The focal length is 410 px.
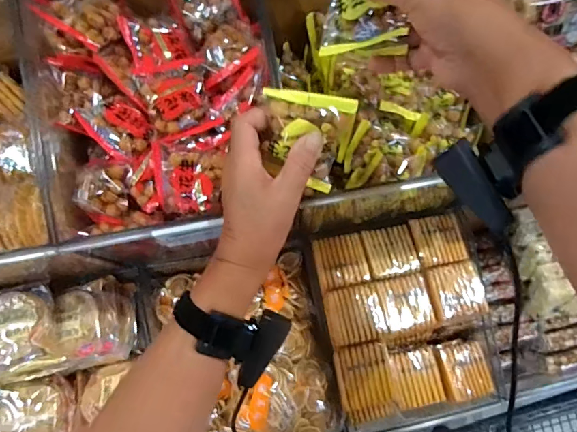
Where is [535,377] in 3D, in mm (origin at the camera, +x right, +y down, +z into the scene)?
(523, 343, 798)

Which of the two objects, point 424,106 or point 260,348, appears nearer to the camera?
point 260,348

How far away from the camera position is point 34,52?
1.477 feet

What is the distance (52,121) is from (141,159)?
9.2cm

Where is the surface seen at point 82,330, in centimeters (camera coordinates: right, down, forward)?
(-26.5, 15.2, 55.1)

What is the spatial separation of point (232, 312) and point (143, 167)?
0.692 feet

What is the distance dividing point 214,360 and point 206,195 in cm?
17.2

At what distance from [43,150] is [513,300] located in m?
0.70

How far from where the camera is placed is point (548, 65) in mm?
231

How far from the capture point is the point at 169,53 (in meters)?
0.49

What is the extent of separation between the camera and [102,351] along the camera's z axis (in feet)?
1.78

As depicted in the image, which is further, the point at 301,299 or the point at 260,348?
the point at 301,299

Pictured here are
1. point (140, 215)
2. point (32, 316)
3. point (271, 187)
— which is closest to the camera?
point (271, 187)

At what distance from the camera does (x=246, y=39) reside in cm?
46.6

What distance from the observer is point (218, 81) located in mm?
472

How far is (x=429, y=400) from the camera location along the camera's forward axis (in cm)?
55.4

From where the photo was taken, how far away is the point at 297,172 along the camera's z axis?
0.35 meters

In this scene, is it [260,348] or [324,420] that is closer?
[260,348]

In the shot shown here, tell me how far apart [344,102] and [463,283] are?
352mm

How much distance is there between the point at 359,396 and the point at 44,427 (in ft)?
1.35

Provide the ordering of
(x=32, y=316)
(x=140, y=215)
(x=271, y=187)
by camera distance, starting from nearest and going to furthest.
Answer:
(x=271, y=187), (x=140, y=215), (x=32, y=316)

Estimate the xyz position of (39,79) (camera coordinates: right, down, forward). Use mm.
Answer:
(-248, -136, 446)

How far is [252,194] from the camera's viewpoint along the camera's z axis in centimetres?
34.4
